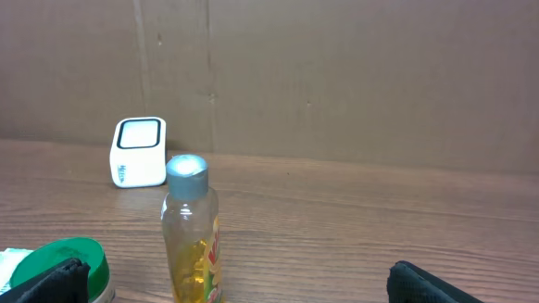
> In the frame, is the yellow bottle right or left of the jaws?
Left
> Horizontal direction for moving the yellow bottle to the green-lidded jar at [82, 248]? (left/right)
Left
